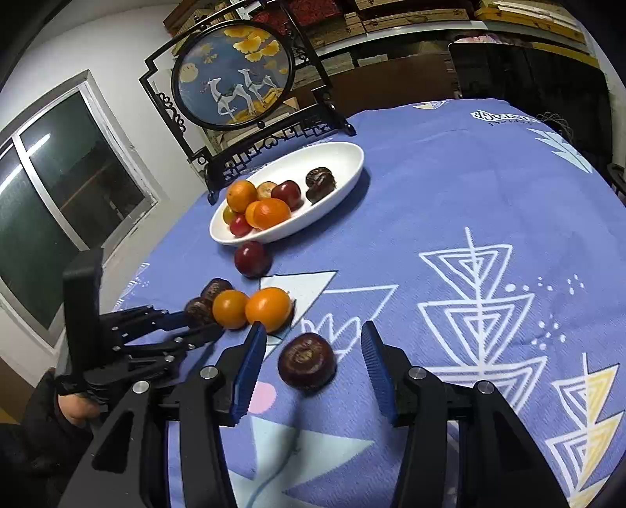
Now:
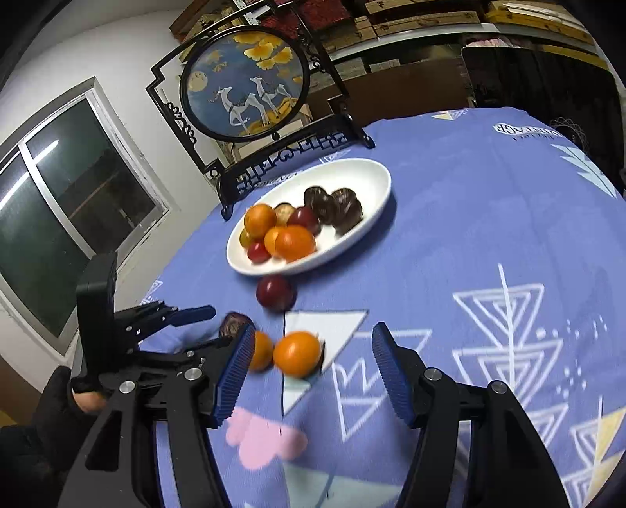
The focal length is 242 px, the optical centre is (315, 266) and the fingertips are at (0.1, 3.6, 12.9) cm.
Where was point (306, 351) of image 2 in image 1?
[276, 306]
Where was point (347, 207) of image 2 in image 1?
[321, 180]
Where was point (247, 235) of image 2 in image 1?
[230, 211]
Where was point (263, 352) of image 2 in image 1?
[239, 311]
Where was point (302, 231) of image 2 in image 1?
[278, 202]
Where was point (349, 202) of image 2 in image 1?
[323, 176]
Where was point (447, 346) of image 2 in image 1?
[412, 299]
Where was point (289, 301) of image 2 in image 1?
[265, 267]
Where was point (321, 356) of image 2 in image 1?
[290, 312]
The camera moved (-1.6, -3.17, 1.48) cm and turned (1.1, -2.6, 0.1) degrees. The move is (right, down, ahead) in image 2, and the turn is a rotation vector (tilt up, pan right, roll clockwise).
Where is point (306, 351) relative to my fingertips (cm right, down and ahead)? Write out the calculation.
Same point in image 1: (276, 306)
Lens distortion: too large to triangulate
Depth by eye ≈ 17.8 cm
Right of the camera ≈ -0.7 cm
Down from the camera ≈ 6.6 cm
Offset = (right, down, depth) - fingertips = (-0.7, 6.6, 17.8) - (0.1, 3.6, 12.9) = (-0.8, 3.0, 4.9) cm
Is that point where the fingertips would close? no
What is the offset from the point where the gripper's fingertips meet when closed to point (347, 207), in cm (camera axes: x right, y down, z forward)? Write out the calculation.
Same point in image 1: (321, 180)
Lens distortion: too large to triangulate
Depth by eye ≈ 26.0 cm
Right of the camera ≈ 3.6 cm
Down from the camera ≈ -6.5 cm
Offset = (right, down, depth) - fingertips = (3.6, -6.5, 26.0) - (0.1, 3.6, 12.9) = (3.5, -10.1, 13.1) cm
Is that point where the fingertips would close? no
